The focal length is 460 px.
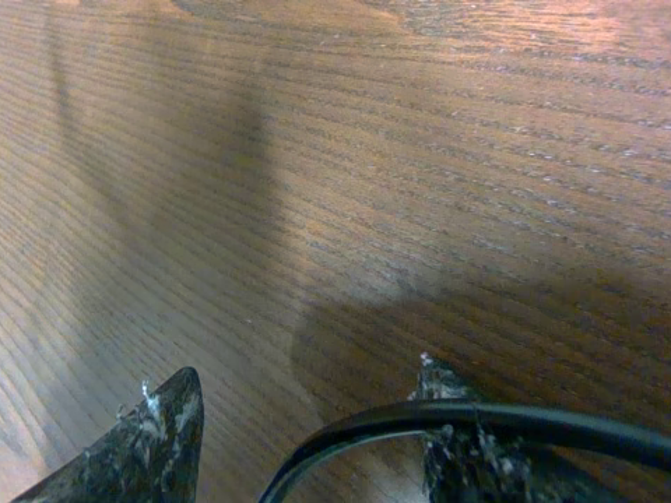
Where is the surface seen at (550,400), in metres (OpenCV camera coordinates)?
(0.041, 0.028, 0.089)

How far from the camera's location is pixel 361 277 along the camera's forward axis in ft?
0.367

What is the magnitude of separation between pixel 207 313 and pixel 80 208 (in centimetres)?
8.5

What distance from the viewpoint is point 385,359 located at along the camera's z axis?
10.6 centimetres

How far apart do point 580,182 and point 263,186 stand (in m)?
0.079

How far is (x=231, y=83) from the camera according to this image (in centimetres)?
14.3

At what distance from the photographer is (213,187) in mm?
141

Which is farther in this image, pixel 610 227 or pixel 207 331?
pixel 207 331

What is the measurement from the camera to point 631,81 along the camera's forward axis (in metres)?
0.090

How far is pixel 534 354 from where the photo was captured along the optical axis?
0.092 metres

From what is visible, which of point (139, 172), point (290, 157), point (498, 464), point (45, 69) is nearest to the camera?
point (498, 464)

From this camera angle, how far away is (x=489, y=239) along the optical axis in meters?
0.099

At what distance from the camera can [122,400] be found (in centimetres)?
15.0

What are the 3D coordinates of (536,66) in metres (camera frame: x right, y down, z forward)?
(0.042, -0.039, 0.098)

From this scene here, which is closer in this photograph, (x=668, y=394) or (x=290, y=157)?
(x=668, y=394)

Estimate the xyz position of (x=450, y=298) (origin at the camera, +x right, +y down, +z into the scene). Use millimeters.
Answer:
(25, 10, 101)

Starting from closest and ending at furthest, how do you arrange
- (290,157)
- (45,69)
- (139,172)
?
(290,157), (139,172), (45,69)

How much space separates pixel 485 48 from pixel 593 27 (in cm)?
2.1

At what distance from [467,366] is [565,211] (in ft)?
0.121

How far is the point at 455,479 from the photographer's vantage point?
0.284ft

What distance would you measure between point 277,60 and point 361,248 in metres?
0.065

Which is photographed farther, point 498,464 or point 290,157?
point 290,157

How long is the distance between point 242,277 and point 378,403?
0.170ft
